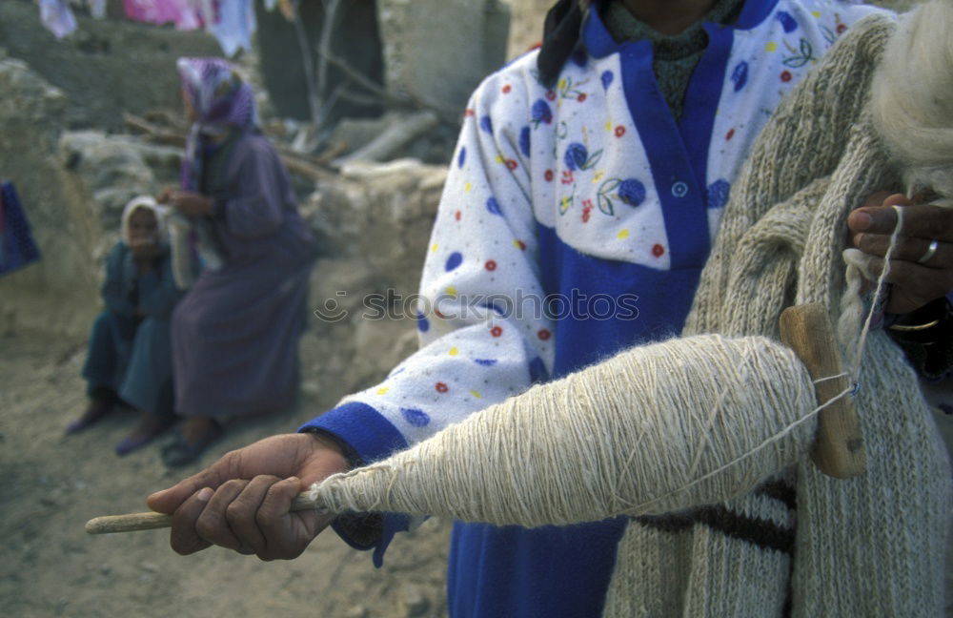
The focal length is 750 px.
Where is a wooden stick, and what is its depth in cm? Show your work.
Pixel: (164, 519)
Edges: (86, 526), (316, 502)
Size in the image = √((316 - 86)² + (526 - 502)²) = 231 px
Real size ≈ 17.0 cm
Distance from the camera = focal length · real size / size in the image = 750 · 17.0 / 231 = 55.2 cm
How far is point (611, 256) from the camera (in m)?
0.651
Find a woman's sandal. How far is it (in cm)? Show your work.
Pixel: (143, 435)
Edges: (116, 451), (172, 418)
Size in the image = √((172 - 116)² + (451 - 418)²) = 65 px
Real size ≈ 19.2 cm
Distance from the camera = focal length · real size / size in the image = 750 · 19.2 / 65 = 221.5 cm
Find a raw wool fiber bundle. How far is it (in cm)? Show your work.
Pixel: (606, 442)
Edges: (324, 503), (812, 392)
Size in the image = √((812 - 324)² + (503 - 392)²) = 500 px
Real size ≈ 35.1 cm
Distance from the camera = focal length · real size / size in the image = 750 · 35.1 / 500 = 52.6 cm
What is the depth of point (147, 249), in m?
2.222
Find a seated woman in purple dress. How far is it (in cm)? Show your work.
Pixel: (233, 264)
Edges: (219, 433), (225, 61)
Size in the image = √((225 - 219)² + (433 - 61)²) = 372 px
Real size ≈ 106.3 cm
Distance from the camera = focal length · real size / size in the image = 750 · 106.3 / 372 = 214.3 cm
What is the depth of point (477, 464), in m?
0.541
